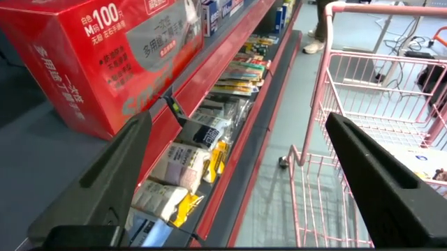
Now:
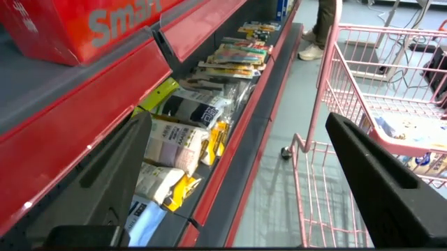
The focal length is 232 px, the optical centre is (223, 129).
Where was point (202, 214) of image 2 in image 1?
[205, 229]
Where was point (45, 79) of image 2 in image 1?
[88, 153]
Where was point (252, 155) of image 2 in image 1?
[251, 165]
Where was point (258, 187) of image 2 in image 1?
[257, 195]
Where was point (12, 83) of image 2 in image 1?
[64, 155]
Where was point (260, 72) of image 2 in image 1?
[259, 88]
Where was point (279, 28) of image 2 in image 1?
[277, 41]
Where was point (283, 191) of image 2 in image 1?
[280, 199]
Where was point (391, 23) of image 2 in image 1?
[388, 31]
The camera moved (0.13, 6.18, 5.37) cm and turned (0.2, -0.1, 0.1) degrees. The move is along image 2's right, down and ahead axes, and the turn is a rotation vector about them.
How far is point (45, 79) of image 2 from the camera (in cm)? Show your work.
In image 1: (88, 153)
Lens distortion: small
Corrected for the turn = (88, 153) rotated by (-0.2, 0.1, -0.1) degrees = (89, 154)
Disparity in y = 154 − 79 = 75 px
Pixels from centre = 154 − 129 = 25 px
Depth = (focal length × move down − pixels from centre × move ahead) ÷ disparity = (232 × 6.18 − 25 × 5.37) ÷ 75 = (1433.76 − 134.25) ÷ 75 = 1299.51 ÷ 75 = 17.3 cm
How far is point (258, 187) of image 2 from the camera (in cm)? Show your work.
In image 1: (257, 195)
Lens distortion: small
Corrected for the turn = (257, 195) rotated by (-0.2, 0.1, -0.1) degrees = (258, 196)
Disparity in y = 196 − 187 = 9 px, too small to triangulate
Estimated depth ≈ 111.5 cm
